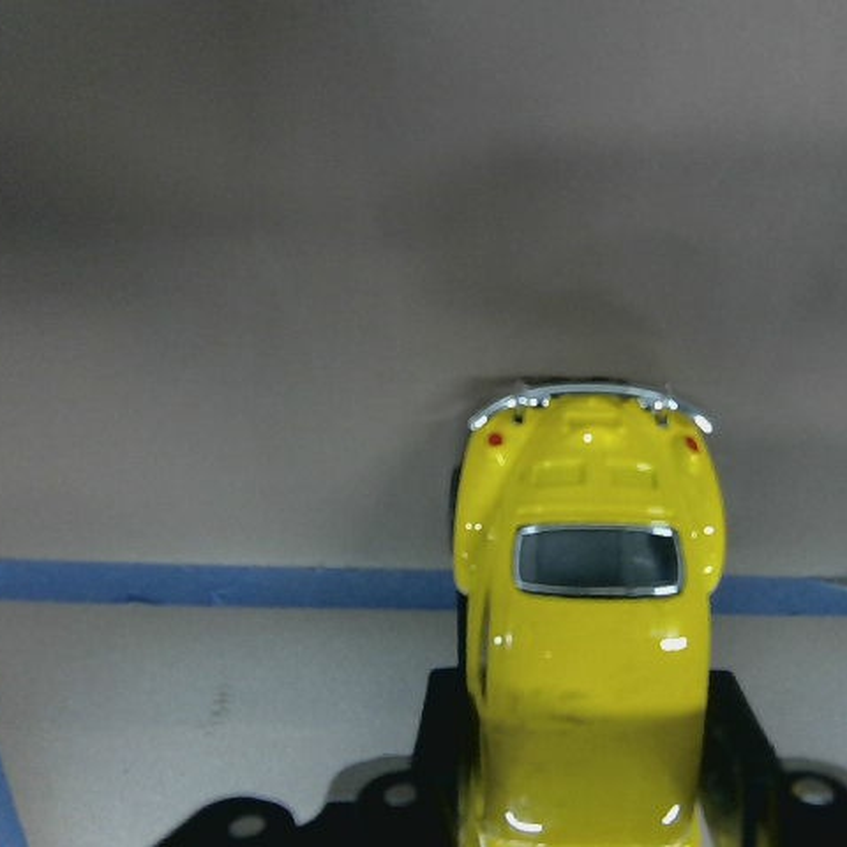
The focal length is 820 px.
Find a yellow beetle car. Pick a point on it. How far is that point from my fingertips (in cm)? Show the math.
Where the fingertips would meet: pixel (577, 719), depth ≈ 16.0 cm
Yellow beetle car: pixel (590, 521), depth ≈ 13.4 cm
Forward = object depth − fingertip depth = 13.4 − 16.0 = -2.6 cm
Right of the fingertips ≈ 0.0 cm
Down from the fingertips ≈ -4.2 cm
Distance = √(forward² + right² + down²) = √((-2.6)² + 0.0² + (-4.2)²) = 4.9 cm
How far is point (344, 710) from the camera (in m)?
0.18
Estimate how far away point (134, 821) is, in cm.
19.6
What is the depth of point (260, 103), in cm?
12.7
